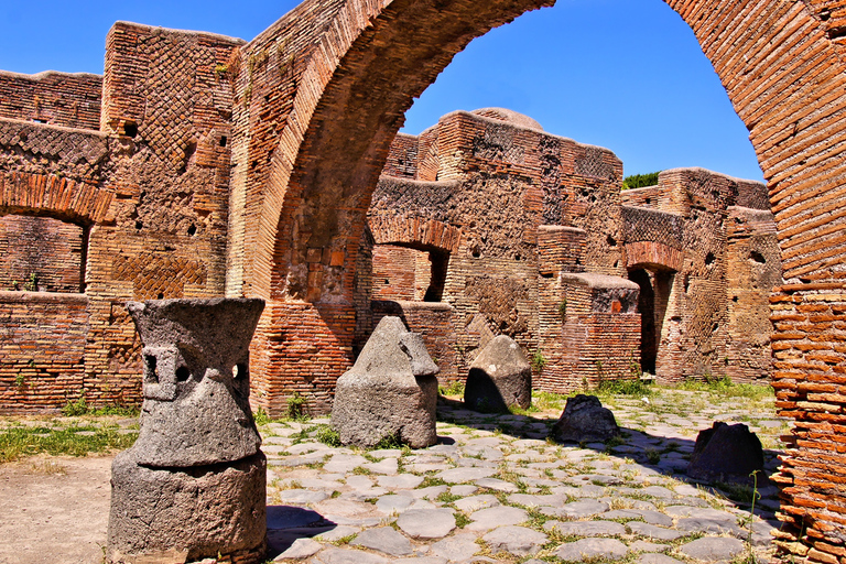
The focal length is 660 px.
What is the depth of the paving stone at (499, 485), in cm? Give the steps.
Edges: (476, 480), (518, 490)
Real size ≈ 34.5 cm
Size in pixels = √((518 − 476)² + (490 − 480)²) = 43 px
Distance from the camera = focal length × real size ÷ size in pixels = 660 × 34.5 ÷ 43 = 529.5 cm
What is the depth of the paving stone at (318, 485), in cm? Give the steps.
Edges: (299, 482), (343, 487)
Real size ≈ 34.7 cm
Size in pixels = √((343 − 299)² + (487 − 482)²) = 44 px
Distance from the camera = focal length × real size ÷ size in pixels = 660 × 34.7 ÷ 44 = 520.5 cm
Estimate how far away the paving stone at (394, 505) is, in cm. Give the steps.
Edges: (375, 503), (413, 501)
Real size ≈ 27.0 cm
Size in pixels = √((413 − 375)² + (503 − 501)²) = 38 px
Distance from the camera = focal length × real size ÷ size in pixels = 660 × 27.0 ÷ 38 = 468.9 cm
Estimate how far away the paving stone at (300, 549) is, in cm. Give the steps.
Edges: (277, 555), (321, 548)
Real size ≈ 25.9 cm
Size in pixels = √((321 − 277)² + (555 − 548)²) = 45 px
Distance from the camera = focal length × real size ÷ size in pixels = 660 × 25.9 ÷ 45 = 379.9 cm
